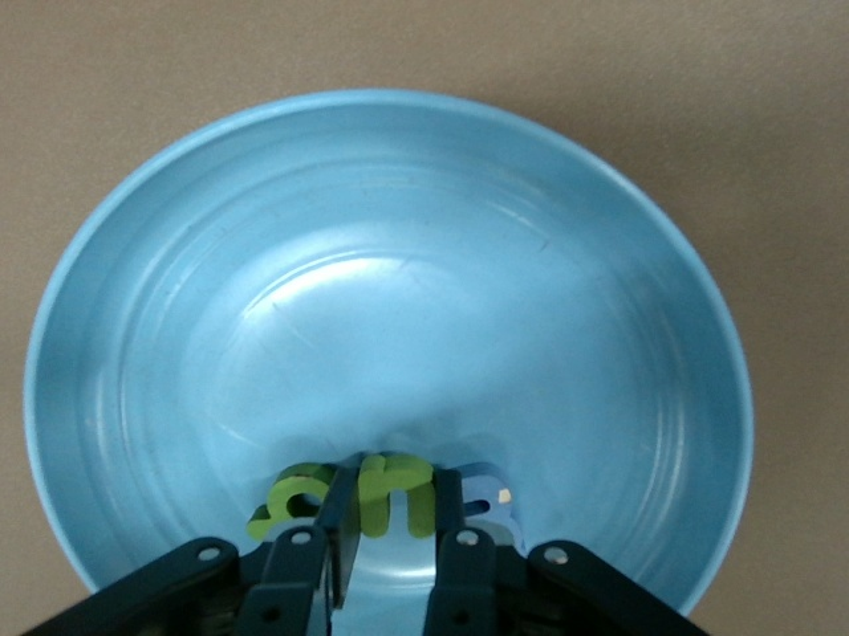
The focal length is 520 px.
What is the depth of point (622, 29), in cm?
13.3
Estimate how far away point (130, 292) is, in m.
0.14
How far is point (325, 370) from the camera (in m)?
0.16
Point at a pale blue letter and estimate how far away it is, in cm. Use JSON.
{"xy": [486, 485], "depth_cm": 15.8}
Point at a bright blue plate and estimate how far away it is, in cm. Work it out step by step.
Position in the image: (397, 251)
Edge pixels: (32, 332), (745, 360)
Span in the image = √((745 - 32)² + (360 - 332)²) = 714 px
Physical span ≈ 18.3 cm
Depth = focal length × physical span / span in the image = 520 × 18.3 / 714 = 13.3 cm
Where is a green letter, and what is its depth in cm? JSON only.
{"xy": [299, 498], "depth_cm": 16.4}
